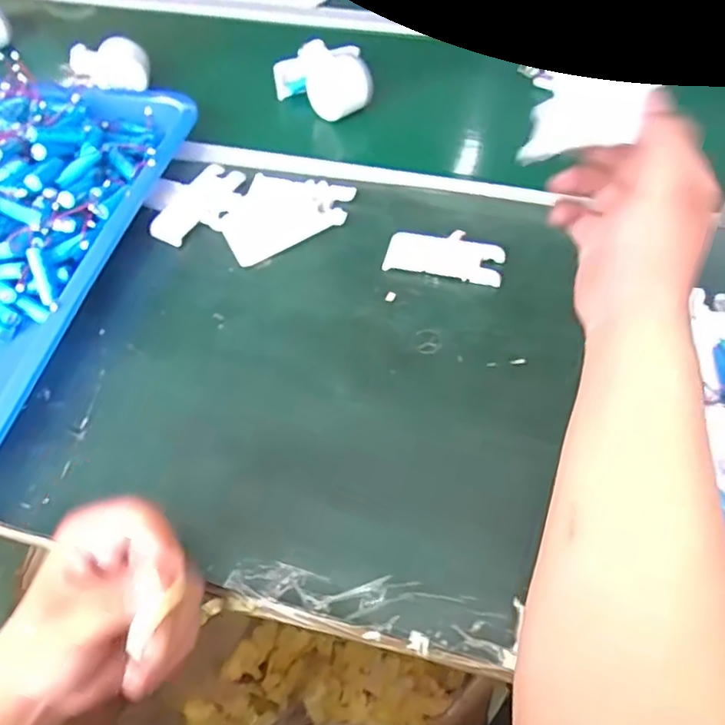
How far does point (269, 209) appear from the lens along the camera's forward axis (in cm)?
57.9

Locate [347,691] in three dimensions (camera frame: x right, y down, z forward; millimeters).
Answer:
(-18, 406, 748)

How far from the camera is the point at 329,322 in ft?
1.68

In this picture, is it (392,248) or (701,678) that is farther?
(392,248)

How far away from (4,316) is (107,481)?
0.18 m

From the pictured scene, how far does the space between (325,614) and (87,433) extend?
0.756 ft

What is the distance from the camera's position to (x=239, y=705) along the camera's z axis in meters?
0.72

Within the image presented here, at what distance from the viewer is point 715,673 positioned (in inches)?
10.82

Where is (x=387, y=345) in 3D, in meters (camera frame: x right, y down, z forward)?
(0.021, -0.014, 0.499)

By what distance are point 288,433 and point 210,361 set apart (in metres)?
0.10

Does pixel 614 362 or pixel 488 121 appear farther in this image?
pixel 488 121

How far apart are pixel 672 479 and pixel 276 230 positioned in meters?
0.39

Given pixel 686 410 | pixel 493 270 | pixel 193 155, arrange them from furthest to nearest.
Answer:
pixel 193 155, pixel 493 270, pixel 686 410

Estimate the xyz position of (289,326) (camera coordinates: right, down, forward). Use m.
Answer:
(-0.061, -0.030, 0.511)

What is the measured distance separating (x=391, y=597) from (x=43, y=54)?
1022mm

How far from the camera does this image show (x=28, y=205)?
1.717ft

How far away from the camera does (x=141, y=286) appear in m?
0.55

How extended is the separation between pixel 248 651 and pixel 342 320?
47.8 centimetres

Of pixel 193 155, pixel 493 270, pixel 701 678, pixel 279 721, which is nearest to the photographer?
pixel 701 678

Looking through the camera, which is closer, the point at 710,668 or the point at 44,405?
the point at 710,668

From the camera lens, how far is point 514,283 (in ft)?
1.73

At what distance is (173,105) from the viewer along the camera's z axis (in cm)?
63.1

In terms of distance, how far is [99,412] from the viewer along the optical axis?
474mm
